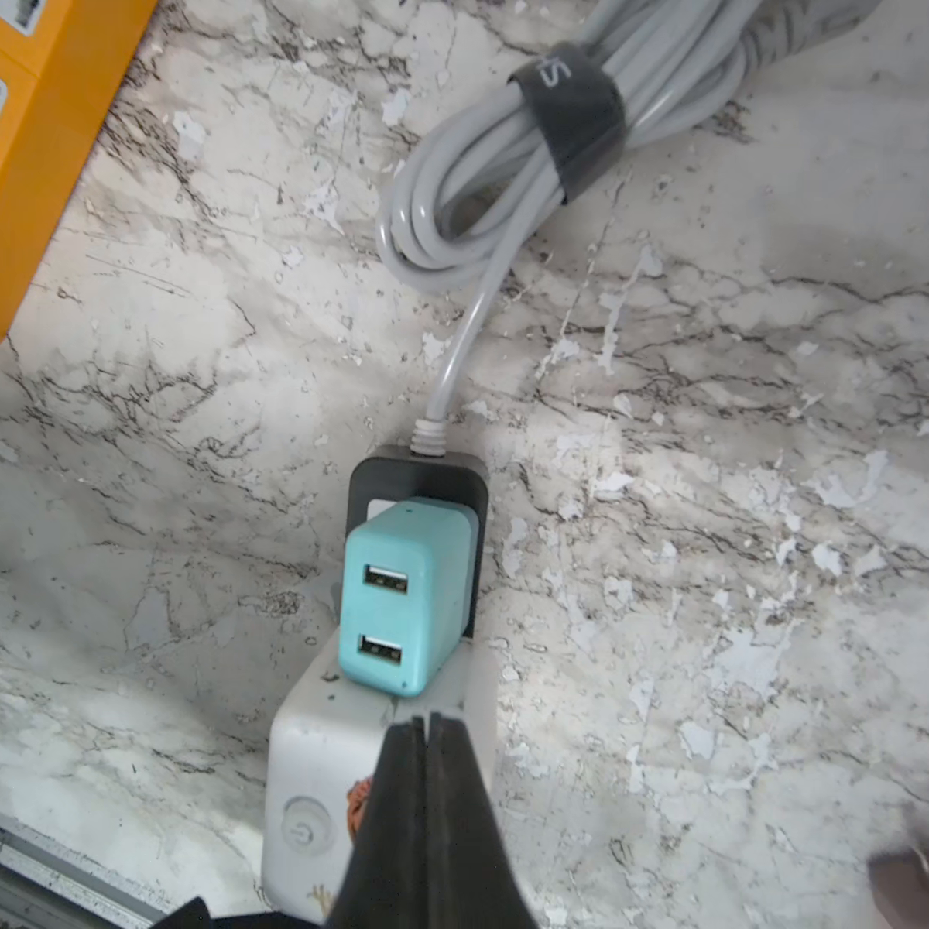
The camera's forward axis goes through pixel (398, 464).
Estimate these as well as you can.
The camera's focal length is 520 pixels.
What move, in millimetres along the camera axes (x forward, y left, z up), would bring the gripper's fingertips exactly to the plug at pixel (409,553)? (38, 1, 29)
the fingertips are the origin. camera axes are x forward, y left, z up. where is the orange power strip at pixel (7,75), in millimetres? (81, 138, 173)
